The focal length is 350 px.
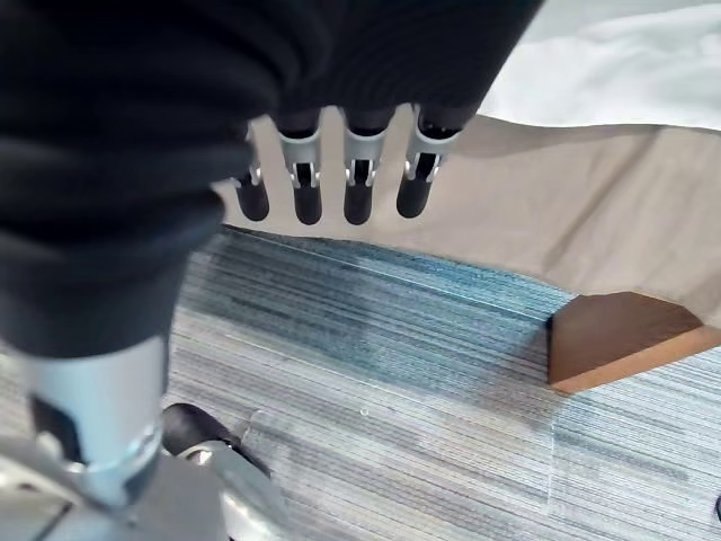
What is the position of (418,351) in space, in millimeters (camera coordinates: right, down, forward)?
(106, 97, 566)

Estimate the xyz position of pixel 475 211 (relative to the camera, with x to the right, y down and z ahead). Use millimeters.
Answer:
(92, -59, 264)

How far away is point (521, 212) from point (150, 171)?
25.8 centimetres

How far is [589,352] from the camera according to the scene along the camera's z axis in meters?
0.478

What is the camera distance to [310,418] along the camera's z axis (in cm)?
52.0

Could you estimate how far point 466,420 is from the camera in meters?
0.530

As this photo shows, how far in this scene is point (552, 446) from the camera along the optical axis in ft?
1.719

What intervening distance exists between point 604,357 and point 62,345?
1.764 ft

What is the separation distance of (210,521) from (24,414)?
585 millimetres

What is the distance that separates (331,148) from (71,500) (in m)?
0.206

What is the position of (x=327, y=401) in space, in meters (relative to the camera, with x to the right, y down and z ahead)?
(-0.038, 0.167, 0.530)

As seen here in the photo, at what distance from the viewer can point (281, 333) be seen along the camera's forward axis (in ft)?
1.856

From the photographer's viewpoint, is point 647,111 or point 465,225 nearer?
point 647,111

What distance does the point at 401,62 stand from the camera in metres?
0.062

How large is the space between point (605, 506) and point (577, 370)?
201mm

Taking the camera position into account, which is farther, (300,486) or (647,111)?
(300,486)

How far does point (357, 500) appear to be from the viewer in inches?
19.14

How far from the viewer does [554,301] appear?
23.99 inches

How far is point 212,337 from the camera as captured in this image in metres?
0.558

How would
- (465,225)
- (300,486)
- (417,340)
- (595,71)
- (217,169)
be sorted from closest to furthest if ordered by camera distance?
(217,169) < (595,71) < (465,225) < (300,486) < (417,340)

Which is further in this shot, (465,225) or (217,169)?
(465,225)

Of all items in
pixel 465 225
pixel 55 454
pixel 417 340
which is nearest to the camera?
pixel 55 454

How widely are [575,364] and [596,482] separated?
17.7 cm
